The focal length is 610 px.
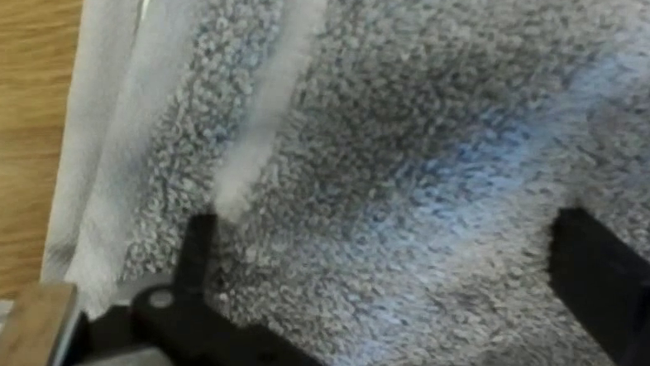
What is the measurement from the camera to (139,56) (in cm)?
14.2

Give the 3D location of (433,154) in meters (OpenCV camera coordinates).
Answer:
(0.027, -0.007, 0.151)

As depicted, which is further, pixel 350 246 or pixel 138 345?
pixel 350 246

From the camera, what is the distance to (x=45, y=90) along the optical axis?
0.15 meters

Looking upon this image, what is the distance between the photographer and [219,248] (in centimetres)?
15.5

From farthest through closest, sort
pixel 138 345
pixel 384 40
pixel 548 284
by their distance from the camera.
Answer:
1. pixel 548 284
2. pixel 384 40
3. pixel 138 345

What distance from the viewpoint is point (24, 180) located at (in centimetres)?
15.7

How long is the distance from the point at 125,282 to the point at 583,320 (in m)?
0.11

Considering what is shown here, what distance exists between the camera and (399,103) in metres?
0.15

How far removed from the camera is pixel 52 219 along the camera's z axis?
15.7cm

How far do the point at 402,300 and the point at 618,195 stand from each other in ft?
0.20

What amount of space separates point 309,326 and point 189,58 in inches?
3.09

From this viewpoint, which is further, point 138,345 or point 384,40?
point 384,40

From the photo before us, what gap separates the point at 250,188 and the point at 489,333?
78mm

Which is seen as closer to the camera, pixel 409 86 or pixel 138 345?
pixel 138 345

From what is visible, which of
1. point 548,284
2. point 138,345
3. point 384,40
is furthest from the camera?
point 548,284

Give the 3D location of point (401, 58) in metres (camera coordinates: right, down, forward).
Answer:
(0.018, -0.029, 0.143)

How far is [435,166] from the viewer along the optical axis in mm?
152

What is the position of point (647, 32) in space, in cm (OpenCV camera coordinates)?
(7.4, -3.5, 14.4)

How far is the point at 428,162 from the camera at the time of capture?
152mm

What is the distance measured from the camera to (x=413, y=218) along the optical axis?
0.16 m

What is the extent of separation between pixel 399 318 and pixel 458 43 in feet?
0.24
